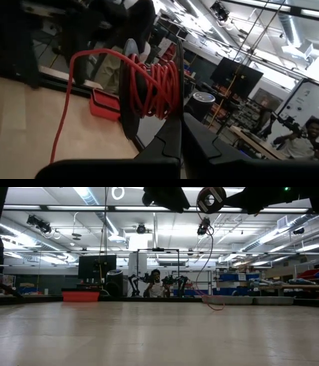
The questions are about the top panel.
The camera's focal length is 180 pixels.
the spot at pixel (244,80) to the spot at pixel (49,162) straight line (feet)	8.0
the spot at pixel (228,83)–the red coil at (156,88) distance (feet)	8.5
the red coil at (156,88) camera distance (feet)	0.4
